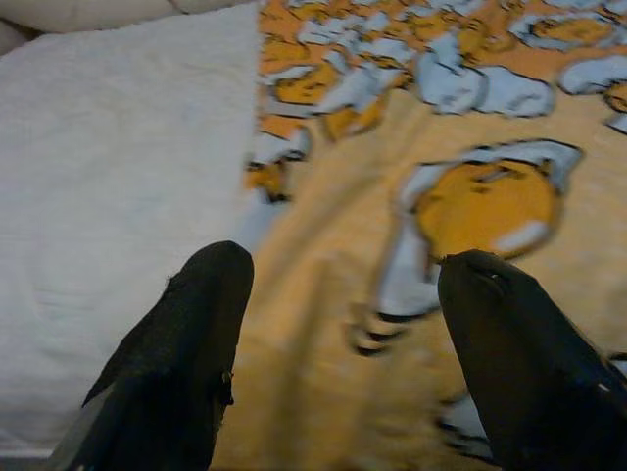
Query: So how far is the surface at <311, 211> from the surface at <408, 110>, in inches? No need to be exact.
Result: roughly 8 in
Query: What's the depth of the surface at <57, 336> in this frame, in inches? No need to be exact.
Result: roughly 13 in
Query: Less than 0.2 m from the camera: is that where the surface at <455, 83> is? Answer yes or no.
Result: no
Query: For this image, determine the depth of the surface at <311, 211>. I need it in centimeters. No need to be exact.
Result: roughly 35 cm
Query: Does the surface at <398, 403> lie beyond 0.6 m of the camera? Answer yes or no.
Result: no
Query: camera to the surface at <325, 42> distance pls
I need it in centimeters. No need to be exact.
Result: roughly 73 cm
